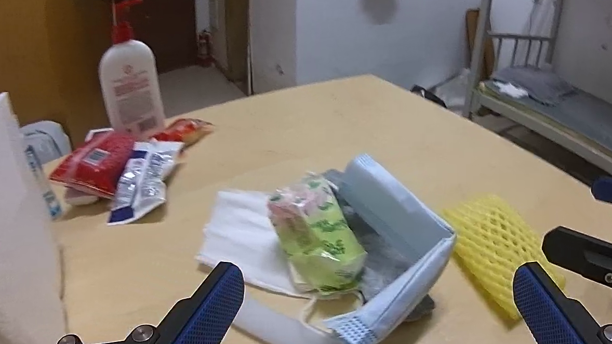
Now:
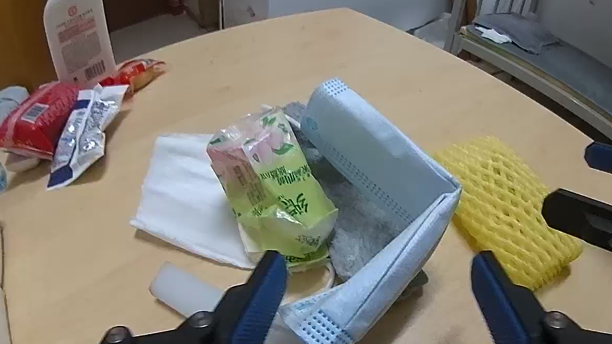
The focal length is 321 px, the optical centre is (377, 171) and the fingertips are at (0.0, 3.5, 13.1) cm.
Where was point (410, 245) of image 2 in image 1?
[418, 274]
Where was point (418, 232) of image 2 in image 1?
[424, 265]
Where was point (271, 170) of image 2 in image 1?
[317, 222]
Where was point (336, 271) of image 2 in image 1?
[365, 298]
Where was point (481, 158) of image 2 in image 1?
[481, 212]
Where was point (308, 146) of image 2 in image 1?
[344, 204]
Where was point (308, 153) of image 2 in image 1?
[344, 210]
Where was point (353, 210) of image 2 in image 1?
[379, 254]
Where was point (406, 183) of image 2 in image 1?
[417, 232]
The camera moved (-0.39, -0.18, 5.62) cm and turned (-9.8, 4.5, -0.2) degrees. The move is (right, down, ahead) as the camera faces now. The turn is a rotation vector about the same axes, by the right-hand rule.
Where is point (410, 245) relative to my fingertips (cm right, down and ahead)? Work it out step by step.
Match in image 1: (418, 274)
Lens distortion: too large to triangulate
Estimated depth ≈ 11.9 cm
Right of the camera = (x - centre x) · depth / focal length = (410 - 377) · 11.9 / 321 = 1.2 cm
Down from the camera = (y - centre y) · depth / focal length = (245 - 171) · 11.9 / 321 = 2.7 cm
Offset = (right, down, depth) - fingertips = (1.2, 2.7, 11.9) - (0.0, 3.5, 13.1) = (1.2, -0.8, -1.2) cm
Between the fingers? yes
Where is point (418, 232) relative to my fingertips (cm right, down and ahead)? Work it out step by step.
Match in image 1: (424, 265)
Lens distortion: too large to triangulate
Estimated depth ≈ 12.3 cm
Right of the camera = (x - centre x) · depth / focal length = (418 - 377) · 12.3 / 321 = 1.6 cm
Down from the camera = (y - centre y) · depth / focal length = (232 - 171) · 12.3 / 321 = 2.3 cm
Offset = (right, down, depth) - fingertips = (1.6, 2.3, 12.3) - (0.0, 3.5, 13.1) = (1.6, -1.2, -0.8) cm
Between the fingers? maybe
